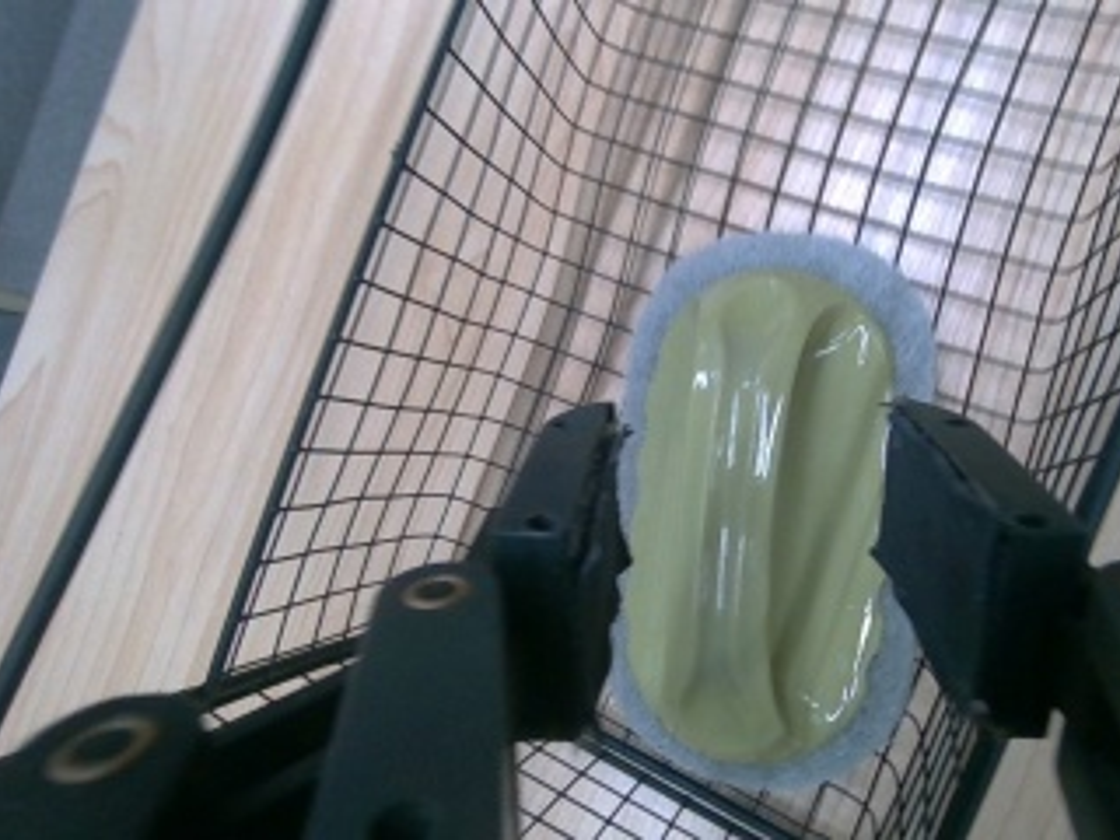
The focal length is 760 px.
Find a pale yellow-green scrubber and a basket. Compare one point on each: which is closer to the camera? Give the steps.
Pale yellow-green scrubber: pixel (764, 649), depth ≈ 16.5 cm
Basket: pixel (1006, 138), depth ≈ 19.5 cm
Comparison: 16.5 < 19.5
Closer to the camera: pale yellow-green scrubber
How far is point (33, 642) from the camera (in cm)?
11.7
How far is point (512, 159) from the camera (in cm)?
23.6
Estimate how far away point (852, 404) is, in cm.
17.1
